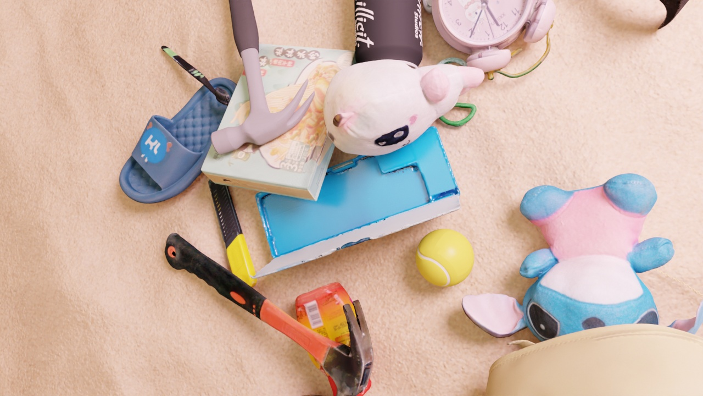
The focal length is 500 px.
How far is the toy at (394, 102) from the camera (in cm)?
55.3
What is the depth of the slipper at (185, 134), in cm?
67.7
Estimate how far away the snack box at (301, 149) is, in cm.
62.2
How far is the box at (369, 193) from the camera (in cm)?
58.2
